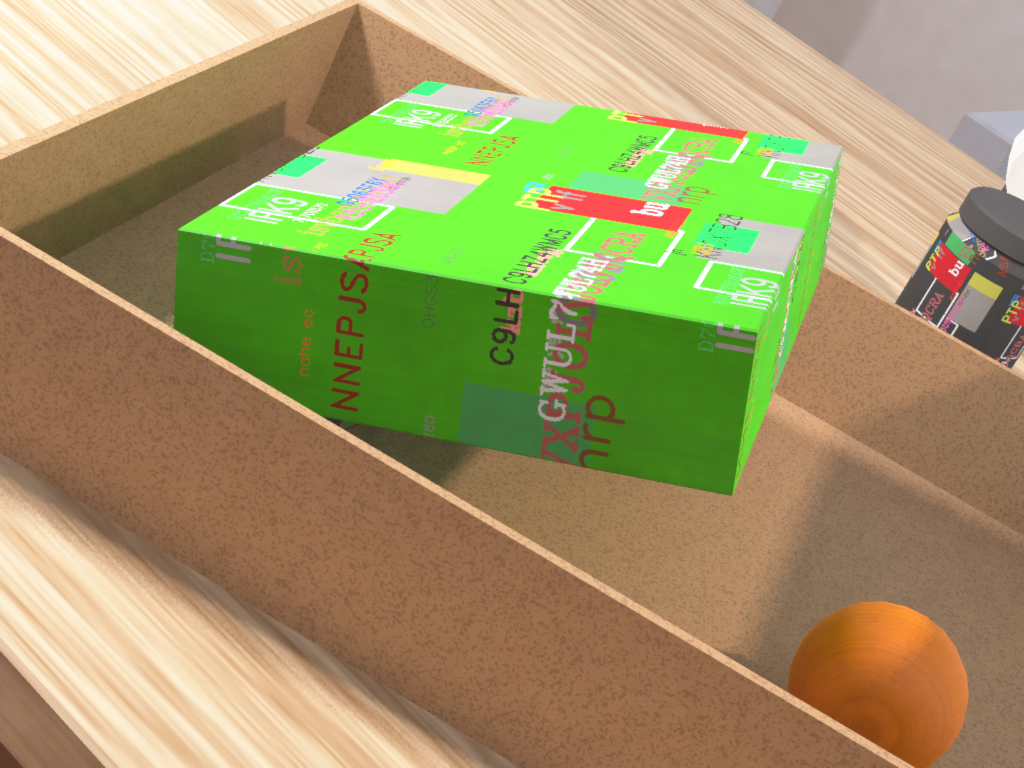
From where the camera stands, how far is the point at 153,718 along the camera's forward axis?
24.10 inches

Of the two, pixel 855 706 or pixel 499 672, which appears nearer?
pixel 499 672

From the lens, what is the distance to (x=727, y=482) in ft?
2.159

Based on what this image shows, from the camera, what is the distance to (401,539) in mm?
656

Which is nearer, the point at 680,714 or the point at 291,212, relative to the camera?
the point at 680,714

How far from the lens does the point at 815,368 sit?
3.318 feet

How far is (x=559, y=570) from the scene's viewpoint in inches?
25.27

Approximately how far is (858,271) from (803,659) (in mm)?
551

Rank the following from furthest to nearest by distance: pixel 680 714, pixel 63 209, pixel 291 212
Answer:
1. pixel 63 209
2. pixel 291 212
3. pixel 680 714

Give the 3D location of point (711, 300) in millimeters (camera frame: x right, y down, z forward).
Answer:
(67, -28, 664)

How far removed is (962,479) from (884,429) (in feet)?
0.153

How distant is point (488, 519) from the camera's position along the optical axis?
647 mm

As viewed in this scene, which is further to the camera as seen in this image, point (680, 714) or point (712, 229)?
point (712, 229)

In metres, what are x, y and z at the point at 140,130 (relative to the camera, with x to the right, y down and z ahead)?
(-0.154, -0.105, 0.824)

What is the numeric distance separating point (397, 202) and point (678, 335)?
0.143 m

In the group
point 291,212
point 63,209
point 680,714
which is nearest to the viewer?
point 680,714

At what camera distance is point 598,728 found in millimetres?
657

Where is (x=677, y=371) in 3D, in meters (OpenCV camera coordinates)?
(0.054, -0.004, 0.650)

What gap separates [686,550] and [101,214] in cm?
28.5

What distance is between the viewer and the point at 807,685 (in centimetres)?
72.9

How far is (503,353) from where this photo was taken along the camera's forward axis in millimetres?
663

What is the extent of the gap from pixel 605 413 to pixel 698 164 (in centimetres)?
21.6

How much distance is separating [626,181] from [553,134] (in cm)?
7.6
